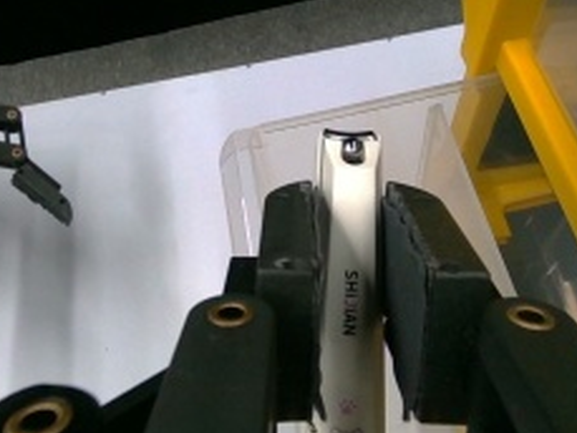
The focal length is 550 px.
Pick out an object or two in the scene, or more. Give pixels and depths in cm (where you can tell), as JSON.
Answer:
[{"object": "slim silver nail clipper", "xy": [348, 273], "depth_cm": 8.9}, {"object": "clear drawer", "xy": [263, 154]}]

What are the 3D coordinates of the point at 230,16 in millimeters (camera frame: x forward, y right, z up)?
(1163, -126, 434)

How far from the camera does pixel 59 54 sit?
115.1cm

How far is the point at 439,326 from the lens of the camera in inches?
2.84

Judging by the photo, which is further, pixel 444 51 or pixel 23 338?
pixel 444 51

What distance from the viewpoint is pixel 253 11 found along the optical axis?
1160 millimetres

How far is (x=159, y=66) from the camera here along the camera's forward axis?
116.2 cm

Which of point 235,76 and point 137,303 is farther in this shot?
point 235,76

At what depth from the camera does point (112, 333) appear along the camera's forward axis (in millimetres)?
369

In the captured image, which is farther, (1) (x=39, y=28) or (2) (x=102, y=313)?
(1) (x=39, y=28)

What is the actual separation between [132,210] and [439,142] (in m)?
0.274

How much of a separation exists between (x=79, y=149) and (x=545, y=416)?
438 millimetres

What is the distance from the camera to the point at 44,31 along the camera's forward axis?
1.090m

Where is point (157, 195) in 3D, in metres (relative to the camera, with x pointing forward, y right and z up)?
(0.416, -0.099, 0.017)

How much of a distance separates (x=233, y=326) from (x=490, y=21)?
0.154 metres

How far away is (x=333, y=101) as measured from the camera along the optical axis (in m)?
0.447

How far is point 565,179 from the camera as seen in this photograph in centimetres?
16.3

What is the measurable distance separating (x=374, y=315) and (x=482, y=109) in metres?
0.142
